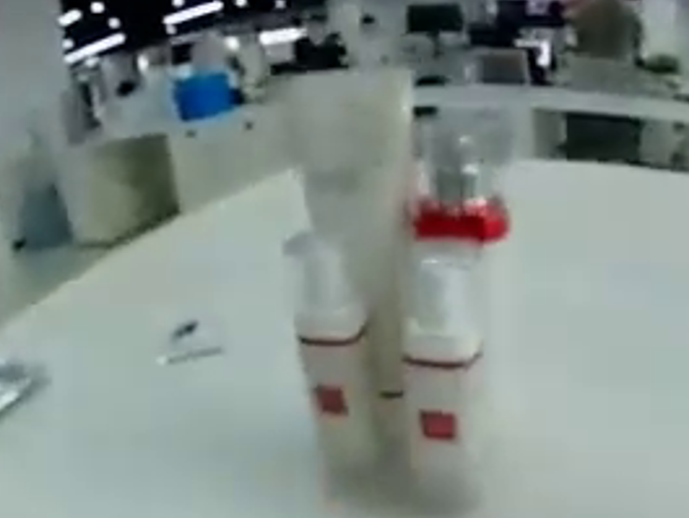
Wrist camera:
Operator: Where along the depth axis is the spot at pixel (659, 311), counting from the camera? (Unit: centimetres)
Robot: 37.5 cm.
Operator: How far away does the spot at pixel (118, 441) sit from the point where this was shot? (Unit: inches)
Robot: 12.2 in.
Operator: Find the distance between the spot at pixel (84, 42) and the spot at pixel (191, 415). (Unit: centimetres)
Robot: 556.9 cm.
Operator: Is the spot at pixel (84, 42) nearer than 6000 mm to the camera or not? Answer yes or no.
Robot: Yes.
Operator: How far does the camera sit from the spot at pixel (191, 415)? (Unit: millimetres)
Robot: 326 mm.
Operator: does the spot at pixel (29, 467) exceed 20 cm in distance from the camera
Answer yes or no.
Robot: Yes.
